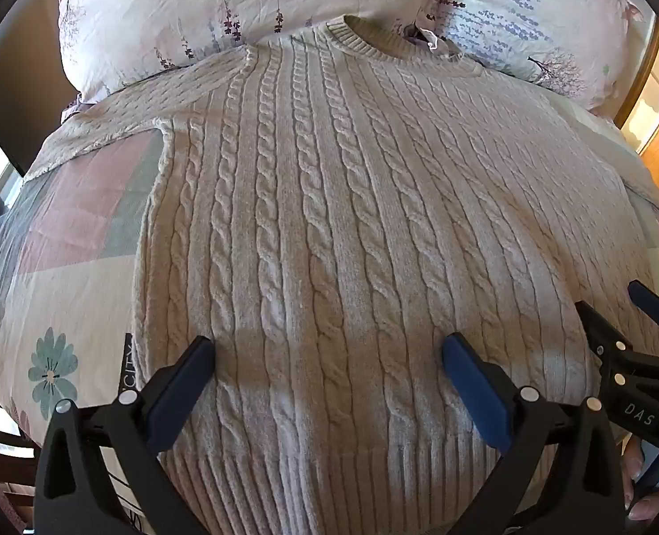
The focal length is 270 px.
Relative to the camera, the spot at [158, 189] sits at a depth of 16.1 centimeters.
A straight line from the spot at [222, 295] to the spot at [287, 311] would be 3.6 centimeters long.
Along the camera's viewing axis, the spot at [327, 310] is 12.8 centimeters out.
